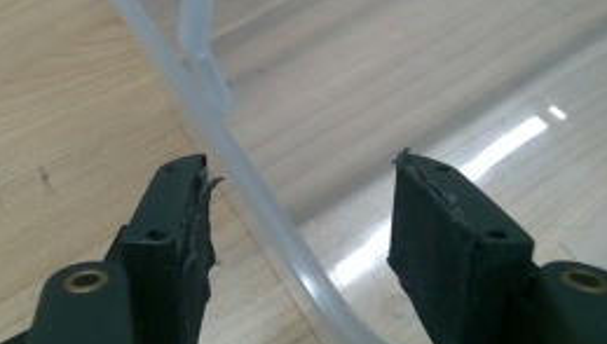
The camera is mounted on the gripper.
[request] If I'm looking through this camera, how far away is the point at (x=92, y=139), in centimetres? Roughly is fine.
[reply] 22 cm.
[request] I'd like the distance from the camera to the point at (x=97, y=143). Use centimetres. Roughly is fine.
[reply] 22 cm.
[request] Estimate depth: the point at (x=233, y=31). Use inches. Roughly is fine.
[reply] 10 in.
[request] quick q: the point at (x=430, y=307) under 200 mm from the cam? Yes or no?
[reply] Yes.
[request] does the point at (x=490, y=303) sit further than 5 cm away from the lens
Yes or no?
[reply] Yes.
